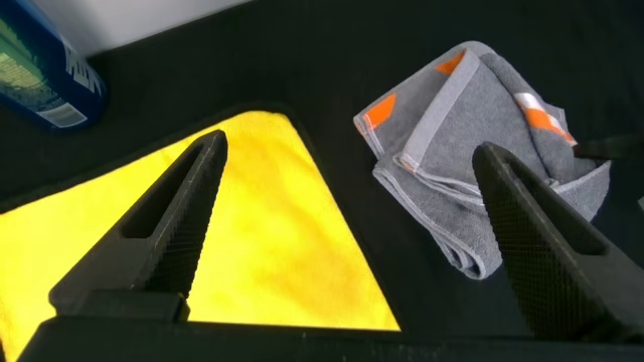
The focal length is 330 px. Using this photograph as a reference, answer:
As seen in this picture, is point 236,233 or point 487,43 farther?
point 487,43

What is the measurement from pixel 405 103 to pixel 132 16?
0.900ft

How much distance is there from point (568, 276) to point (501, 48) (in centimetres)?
39.7

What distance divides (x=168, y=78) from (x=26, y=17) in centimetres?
11.7

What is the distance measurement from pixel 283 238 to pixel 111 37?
0.813ft

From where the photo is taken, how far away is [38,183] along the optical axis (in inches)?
10.61

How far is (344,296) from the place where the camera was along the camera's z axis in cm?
28.3

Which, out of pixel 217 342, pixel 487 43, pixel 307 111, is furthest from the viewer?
pixel 487 43

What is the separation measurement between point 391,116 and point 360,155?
0.053m

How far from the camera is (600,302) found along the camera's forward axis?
0.066 metres

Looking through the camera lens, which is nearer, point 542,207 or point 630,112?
point 542,207

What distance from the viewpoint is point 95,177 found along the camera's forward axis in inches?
10.79

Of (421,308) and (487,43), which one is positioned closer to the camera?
(421,308)

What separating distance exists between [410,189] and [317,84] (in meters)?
0.141

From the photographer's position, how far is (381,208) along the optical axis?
0.314 meters

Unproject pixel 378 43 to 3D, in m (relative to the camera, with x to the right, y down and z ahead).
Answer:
(0.070, -0.150, 0.358)

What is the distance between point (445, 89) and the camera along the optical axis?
1.032ft

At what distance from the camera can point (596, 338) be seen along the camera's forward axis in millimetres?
67

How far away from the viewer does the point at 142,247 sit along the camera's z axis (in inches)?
2.94

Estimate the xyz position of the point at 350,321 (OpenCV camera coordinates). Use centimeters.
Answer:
(3.0, 12.2, 27.9)

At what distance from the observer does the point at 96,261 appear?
0.232 ft

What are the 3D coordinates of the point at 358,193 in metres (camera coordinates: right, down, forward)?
(0.041, 0.014, 0.314)

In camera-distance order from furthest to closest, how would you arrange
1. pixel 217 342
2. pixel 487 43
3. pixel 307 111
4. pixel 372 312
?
pixel 487 43 > pixel 307 111 > pixel 372 312 > pixel 217 342
